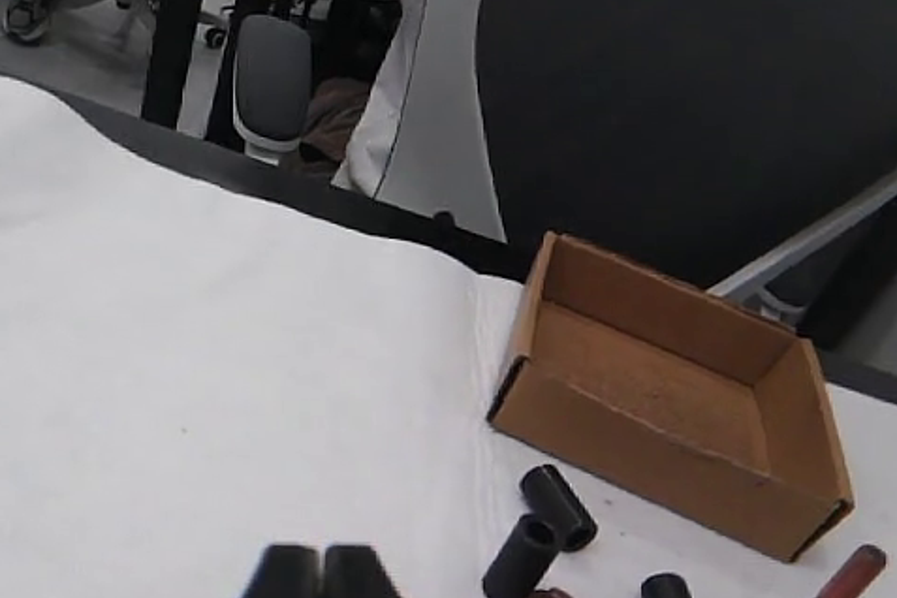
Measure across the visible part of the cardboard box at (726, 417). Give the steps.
Physical size ≈ 15.8 cm
Opposite edges: (516, 320), (847, 474)
Size in pixels = √((847 - 516)² + (474 - 320)²) = 365 px
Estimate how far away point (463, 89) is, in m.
0.690
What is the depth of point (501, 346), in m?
0.490
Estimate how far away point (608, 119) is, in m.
0.691
